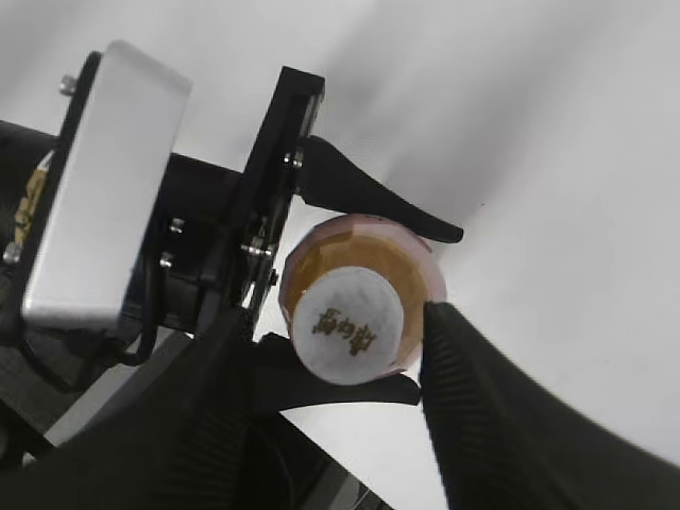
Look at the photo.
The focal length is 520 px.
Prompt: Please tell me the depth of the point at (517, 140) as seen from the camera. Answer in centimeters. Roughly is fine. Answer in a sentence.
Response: The estimated depth of the point at (517, 140) from the camera is 34 cm.

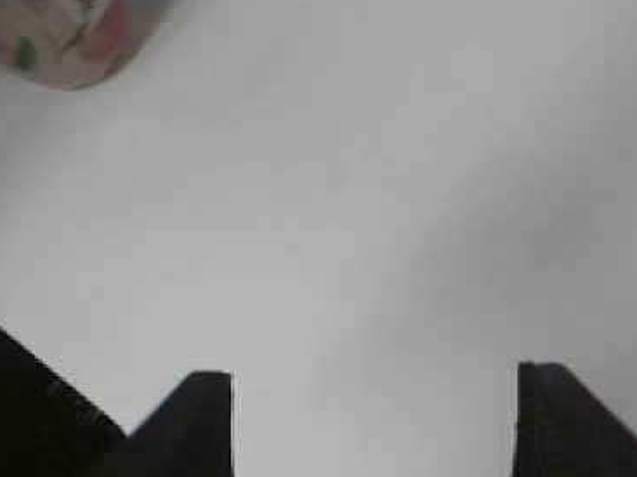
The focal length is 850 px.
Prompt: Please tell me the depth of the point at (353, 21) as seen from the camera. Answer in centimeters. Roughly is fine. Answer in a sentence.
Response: The estimated depth of the point at (353, 21) from the camera is 41 cm.

